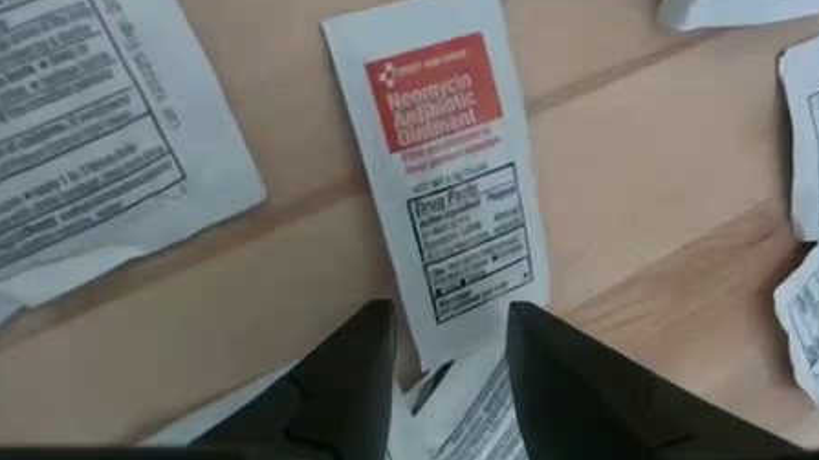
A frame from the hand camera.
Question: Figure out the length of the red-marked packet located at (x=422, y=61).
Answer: 0.058 m

